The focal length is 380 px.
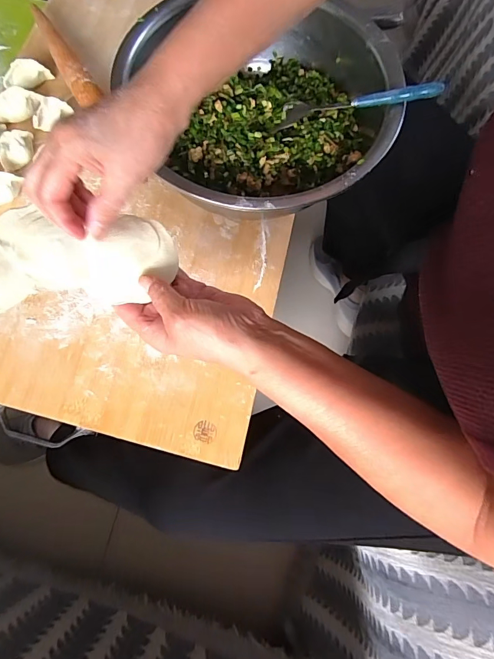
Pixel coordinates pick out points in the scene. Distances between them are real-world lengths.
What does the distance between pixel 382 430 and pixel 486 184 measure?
172mm

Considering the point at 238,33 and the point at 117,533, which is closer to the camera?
the point at 238,33

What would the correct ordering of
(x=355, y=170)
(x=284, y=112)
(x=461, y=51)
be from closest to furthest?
(x=355, y=170), (x=284, y=112), (x=461, y=51)

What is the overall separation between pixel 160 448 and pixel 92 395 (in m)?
0.084

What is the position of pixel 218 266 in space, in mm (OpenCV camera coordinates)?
(-34, -73, 417)

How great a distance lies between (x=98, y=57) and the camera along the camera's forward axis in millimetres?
462

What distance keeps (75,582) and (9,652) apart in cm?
15.6

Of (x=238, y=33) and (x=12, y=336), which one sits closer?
(x=238, y=33)

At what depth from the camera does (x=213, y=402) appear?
0.388 meters

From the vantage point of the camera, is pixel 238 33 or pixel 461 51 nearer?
pixel 238 33

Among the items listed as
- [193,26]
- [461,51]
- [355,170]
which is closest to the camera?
[193,26]

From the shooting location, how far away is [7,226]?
15.73 inches

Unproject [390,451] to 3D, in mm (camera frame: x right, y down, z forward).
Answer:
(97, 81, 284)

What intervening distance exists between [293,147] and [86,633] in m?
0.674

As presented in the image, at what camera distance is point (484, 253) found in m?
0.238

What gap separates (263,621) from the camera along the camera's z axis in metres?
0.646

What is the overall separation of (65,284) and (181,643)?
0.538m

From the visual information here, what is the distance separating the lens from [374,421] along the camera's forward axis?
0.933 feet

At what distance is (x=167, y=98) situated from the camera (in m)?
0.231

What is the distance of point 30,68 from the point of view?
420 millimetres

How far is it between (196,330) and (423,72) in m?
0.977

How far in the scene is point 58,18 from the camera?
458 millimetres

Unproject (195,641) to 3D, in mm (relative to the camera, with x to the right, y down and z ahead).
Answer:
(-80, 439, 590)
